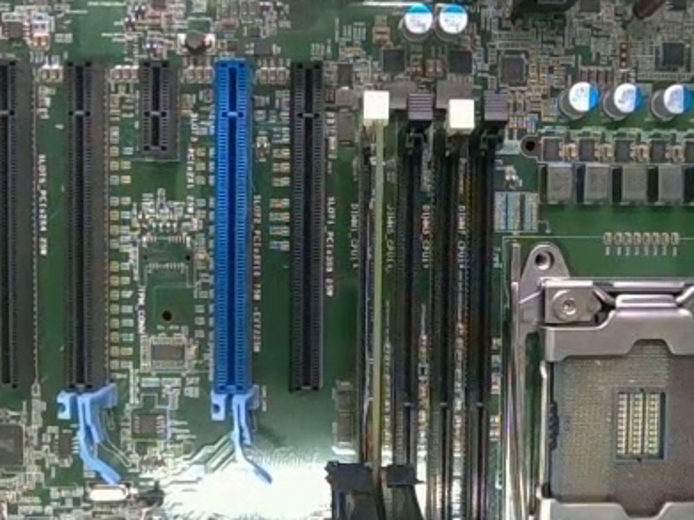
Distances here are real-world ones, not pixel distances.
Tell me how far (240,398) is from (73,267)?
0.197 feet

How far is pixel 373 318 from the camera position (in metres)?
0.196

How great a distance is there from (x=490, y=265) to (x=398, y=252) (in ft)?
0.087

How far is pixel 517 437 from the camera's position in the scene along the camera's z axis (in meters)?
0.200

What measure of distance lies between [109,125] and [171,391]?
7.8 cm

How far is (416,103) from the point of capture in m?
0.181

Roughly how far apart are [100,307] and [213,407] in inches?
1.72

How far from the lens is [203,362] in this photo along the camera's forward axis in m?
0.200

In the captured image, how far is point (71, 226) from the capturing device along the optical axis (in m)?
0.195

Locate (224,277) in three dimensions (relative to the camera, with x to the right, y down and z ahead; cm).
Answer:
(-3.4, 0.5, 19.4)

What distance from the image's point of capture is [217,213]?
194mm

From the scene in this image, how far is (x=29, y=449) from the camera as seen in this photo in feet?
0.654

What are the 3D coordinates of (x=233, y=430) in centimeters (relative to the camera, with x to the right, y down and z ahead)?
(-3.3, 4.9, 20.0)

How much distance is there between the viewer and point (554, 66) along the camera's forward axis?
0.655 feet

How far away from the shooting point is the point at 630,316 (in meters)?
0.195

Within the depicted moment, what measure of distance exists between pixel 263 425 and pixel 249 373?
17 mm

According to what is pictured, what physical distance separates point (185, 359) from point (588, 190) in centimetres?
12.4

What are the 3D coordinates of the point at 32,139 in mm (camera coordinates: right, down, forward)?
(-89, -34, 197)
